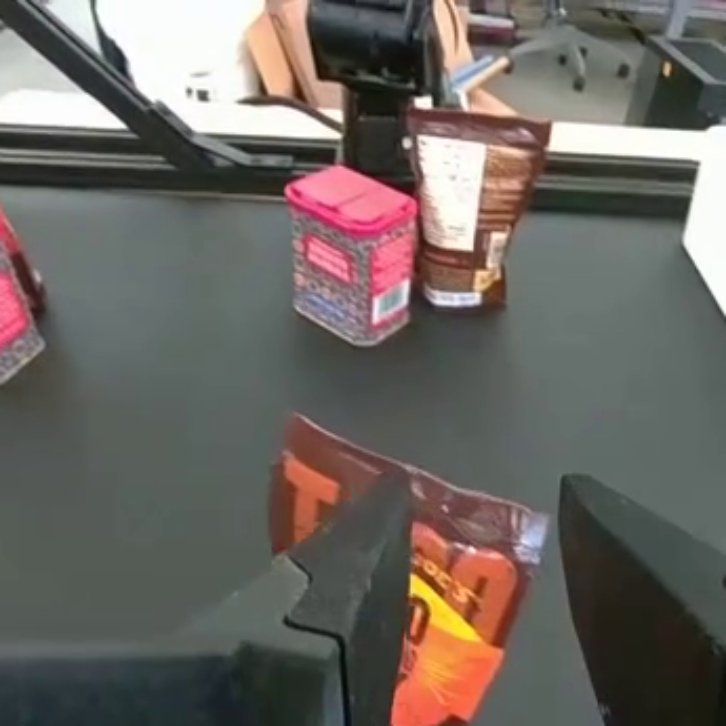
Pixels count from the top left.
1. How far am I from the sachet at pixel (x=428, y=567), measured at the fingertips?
8.1 cm
